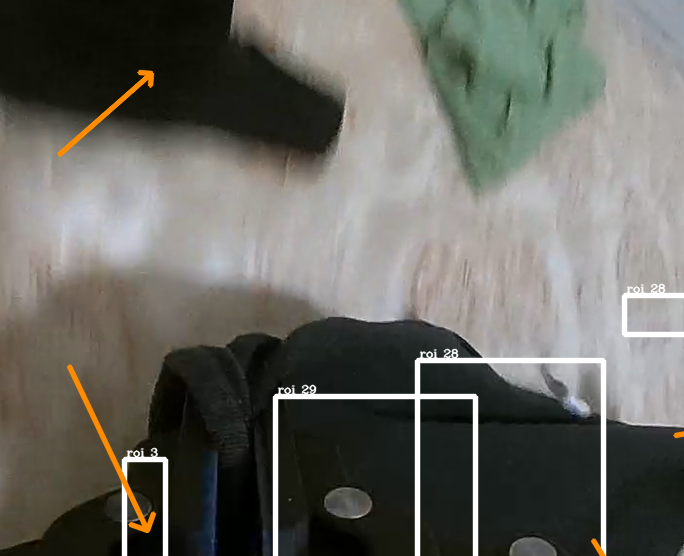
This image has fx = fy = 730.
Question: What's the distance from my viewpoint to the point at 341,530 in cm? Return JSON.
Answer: {"estimate_cm": 7.9}

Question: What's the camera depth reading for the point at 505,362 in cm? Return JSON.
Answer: {"estimate_cm": 36.3}

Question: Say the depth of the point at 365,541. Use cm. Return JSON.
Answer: {"estimate_cm": 7.7}

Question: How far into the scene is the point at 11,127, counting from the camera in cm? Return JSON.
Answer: {"estimate_cm": 22.7}

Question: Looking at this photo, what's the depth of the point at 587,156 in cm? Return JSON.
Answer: {"estimate_cm": 45.6}

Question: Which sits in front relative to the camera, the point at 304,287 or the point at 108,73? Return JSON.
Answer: {"estimate": "point at 108,73"}

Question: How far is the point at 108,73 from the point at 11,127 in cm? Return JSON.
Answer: {"estimate_cm": 4.1}

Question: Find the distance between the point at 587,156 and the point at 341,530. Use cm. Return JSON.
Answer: {"estimate_cm": 42.4}

